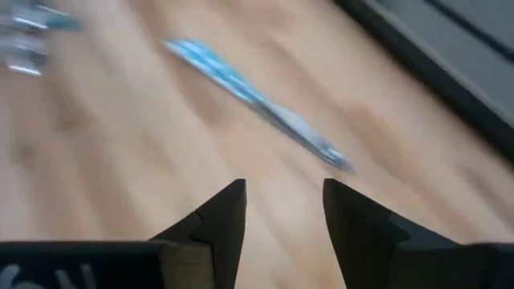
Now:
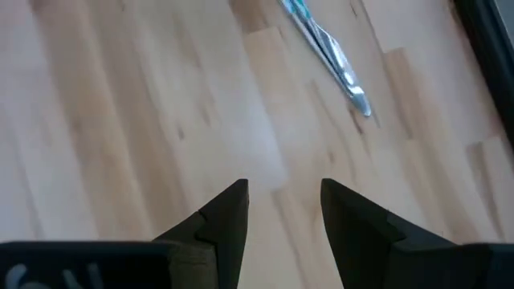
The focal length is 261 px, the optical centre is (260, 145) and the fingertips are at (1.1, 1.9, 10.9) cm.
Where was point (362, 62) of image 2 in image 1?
[330, 128]
